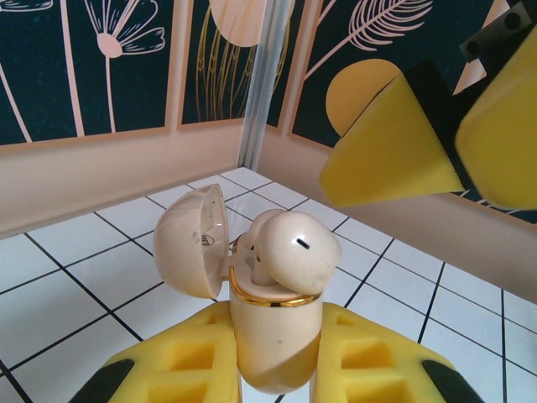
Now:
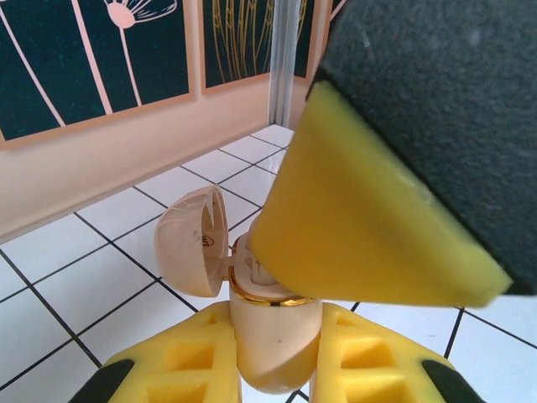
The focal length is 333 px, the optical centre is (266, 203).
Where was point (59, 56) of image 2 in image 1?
[39, 74]
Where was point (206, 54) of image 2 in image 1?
[186, 93]
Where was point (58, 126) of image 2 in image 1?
[24, 141]
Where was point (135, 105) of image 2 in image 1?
[109, 131]
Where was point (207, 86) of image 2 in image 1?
[183, 122]
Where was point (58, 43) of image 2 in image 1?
[40, 61]
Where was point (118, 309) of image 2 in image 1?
[63, 341]
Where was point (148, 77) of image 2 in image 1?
[126, 106]
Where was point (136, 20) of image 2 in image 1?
[123, 52]
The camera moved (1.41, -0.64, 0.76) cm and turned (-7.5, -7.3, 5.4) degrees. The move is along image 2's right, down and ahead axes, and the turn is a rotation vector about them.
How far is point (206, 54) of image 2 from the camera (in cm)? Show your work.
Same point in image 1: (186, 93)
Lens distortion: small
Corrected for the turn = (186, 93) rotated by (7.5, 7.3, -5.4) degrees = (215, 52)
Disparity in x = 215 - 206 = 9 px, too small to triangulate
Estimated depth ≈ 62.7 cm
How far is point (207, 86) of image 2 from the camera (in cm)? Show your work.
Same point in image 1: (183, 122)
Lens distortion: small
Corrected for the turn = (183, 122) rotated by (7.5, 7.3, -5.4) degrees = (215, 83)
Disparity in x = 215 - 207 = 8 px, too small to triangulate
Estimated depth ≈ 66.1 cm
